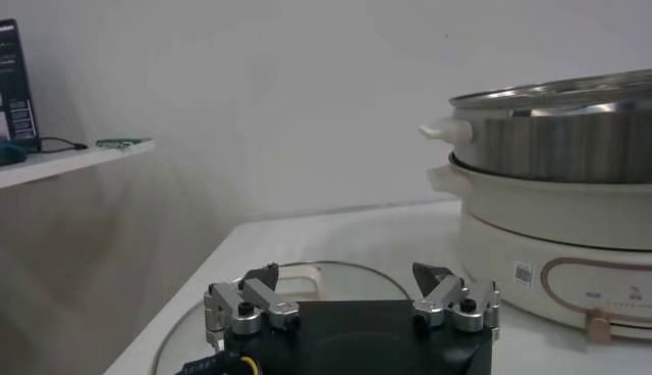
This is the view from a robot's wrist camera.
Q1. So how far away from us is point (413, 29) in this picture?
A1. 63.1 cm.

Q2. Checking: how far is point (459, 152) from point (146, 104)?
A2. 65.6 cm.

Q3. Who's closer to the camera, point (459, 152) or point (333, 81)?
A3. Point (459, 152).

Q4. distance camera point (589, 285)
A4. 27.9 cm.

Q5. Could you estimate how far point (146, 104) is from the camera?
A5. 71.8 cm.

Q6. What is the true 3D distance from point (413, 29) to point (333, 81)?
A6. 17.8 cm.

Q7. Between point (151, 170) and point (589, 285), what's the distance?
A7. 79.8 cm.

